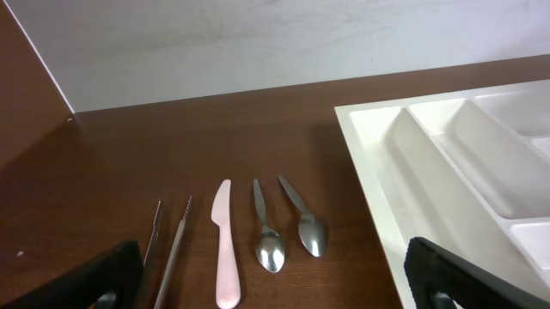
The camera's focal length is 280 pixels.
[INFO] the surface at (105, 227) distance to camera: 34 centimeters.
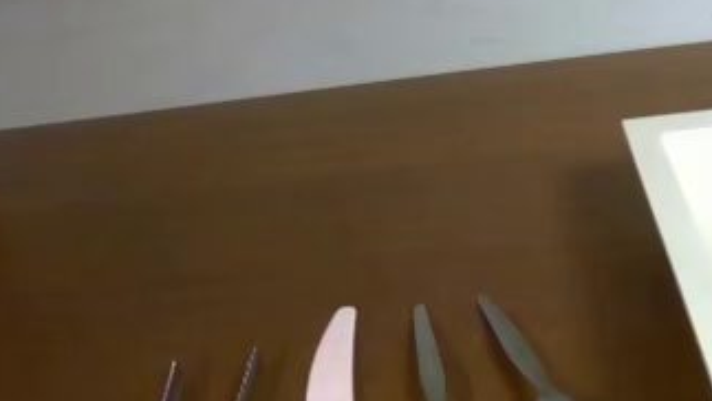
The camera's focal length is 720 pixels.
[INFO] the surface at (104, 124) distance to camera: 68 centimeters.
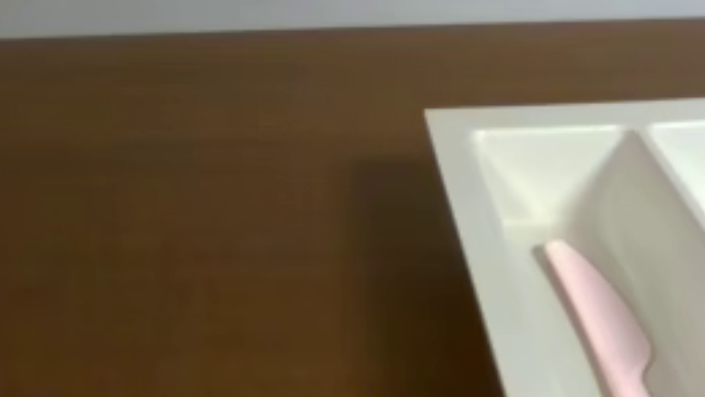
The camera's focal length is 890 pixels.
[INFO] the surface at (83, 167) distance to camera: 47 centimeters.
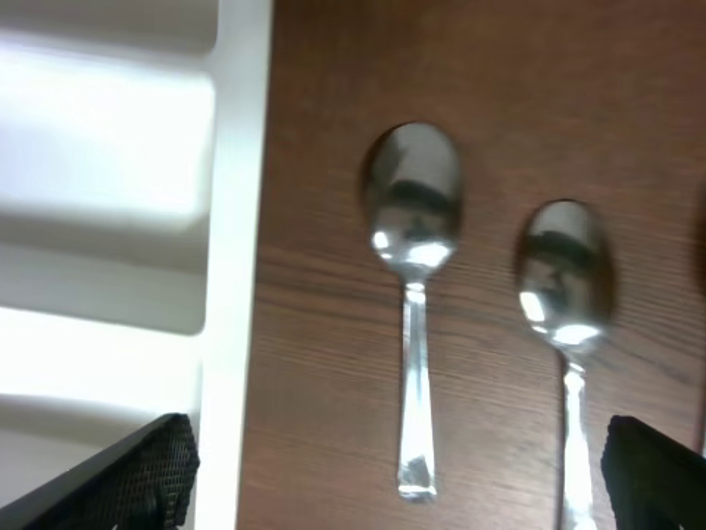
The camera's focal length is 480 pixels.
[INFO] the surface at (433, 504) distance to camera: 24 centimeters.
